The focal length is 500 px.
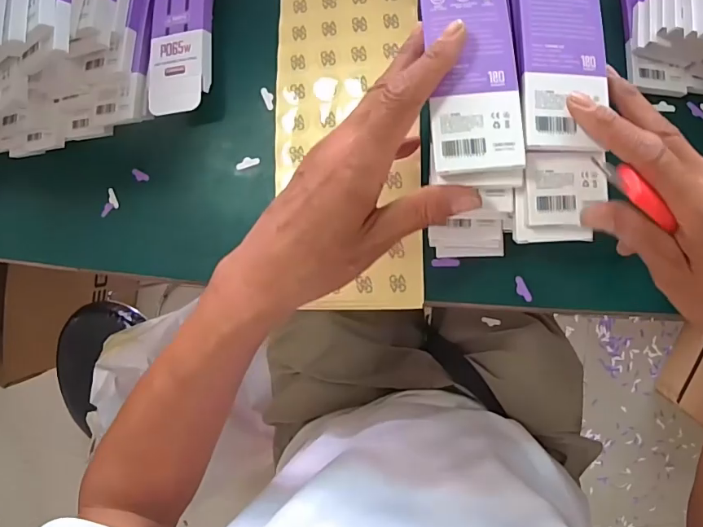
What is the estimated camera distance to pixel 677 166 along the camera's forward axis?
220 mm

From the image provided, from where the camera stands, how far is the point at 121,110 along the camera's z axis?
1.337 ft

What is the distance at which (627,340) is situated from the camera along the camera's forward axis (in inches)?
41.82

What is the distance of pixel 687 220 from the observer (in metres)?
0.224

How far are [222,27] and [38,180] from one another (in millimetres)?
260

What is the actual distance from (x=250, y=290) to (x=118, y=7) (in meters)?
0.295

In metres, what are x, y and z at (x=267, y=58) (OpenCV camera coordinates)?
(-0.079, -0.179, 0.412)

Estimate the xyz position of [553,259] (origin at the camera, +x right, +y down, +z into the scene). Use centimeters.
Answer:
(16.4, -0.3, 38.2)

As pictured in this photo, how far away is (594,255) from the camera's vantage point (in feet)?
1.261

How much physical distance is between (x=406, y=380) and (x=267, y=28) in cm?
38.8

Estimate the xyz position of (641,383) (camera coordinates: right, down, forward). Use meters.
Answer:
(0.701, 0.302, 1.049)

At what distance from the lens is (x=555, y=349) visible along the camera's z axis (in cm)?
50.1

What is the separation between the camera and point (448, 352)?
1.858ft

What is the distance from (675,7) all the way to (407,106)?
0.224 m

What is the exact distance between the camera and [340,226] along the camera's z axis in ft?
0.906

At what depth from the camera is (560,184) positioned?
0.275m

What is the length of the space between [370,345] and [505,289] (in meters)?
0.205
